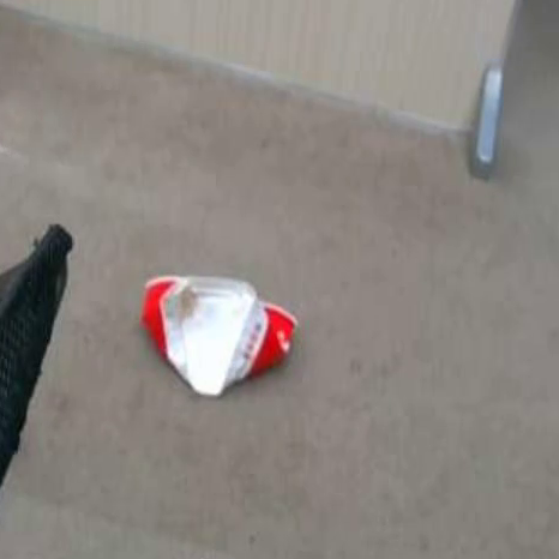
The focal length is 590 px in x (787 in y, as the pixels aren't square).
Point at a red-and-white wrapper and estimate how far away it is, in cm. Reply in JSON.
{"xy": [211, 324], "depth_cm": 58.1}
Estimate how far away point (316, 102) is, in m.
1.122
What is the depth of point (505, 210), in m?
0.955
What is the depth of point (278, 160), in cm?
93.5
